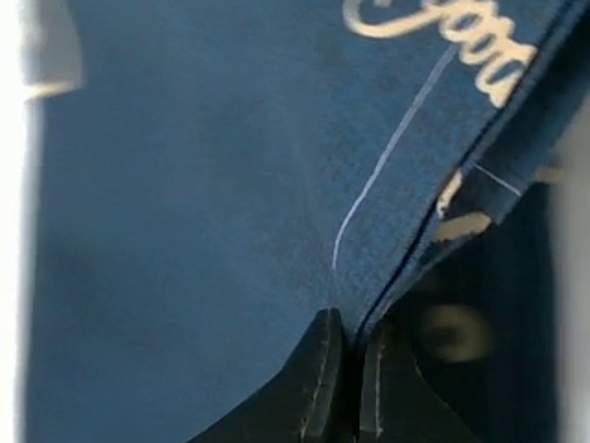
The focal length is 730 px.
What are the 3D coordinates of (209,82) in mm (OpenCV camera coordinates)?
(-27, -44, 235)

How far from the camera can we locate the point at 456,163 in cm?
14.0

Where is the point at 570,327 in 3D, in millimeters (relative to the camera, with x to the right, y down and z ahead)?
(75, 29, 188)

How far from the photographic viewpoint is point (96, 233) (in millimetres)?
285

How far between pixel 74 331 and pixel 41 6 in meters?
0.127

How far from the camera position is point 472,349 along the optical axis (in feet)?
0.611

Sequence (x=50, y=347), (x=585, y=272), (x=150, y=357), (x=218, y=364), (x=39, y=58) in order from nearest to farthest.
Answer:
(x=585, y=272) → (x=218, y=364) → (x=150, y=357) → (x=39, y=58) → (x=50, y=347)

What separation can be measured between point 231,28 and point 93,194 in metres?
0.094

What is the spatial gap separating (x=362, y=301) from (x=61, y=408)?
0.219 metres

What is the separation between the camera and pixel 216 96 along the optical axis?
0.767ft

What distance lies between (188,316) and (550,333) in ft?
0.410

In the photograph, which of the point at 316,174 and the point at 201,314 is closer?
the point at 316,174

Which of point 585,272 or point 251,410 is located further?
point 585,272

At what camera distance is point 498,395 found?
189 millimetres

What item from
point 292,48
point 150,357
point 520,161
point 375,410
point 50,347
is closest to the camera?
point 375,410

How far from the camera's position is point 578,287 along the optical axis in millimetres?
185

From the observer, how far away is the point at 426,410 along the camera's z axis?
90 millimetres

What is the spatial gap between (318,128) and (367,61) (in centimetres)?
2.4

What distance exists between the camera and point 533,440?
19.1 cm

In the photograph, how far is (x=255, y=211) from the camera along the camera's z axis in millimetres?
226

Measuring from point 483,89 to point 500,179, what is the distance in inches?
0.75

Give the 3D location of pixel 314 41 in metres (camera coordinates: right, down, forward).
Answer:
(0.006, -0.050, 0.202)

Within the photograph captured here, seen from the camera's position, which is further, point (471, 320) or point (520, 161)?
point (471, 320)
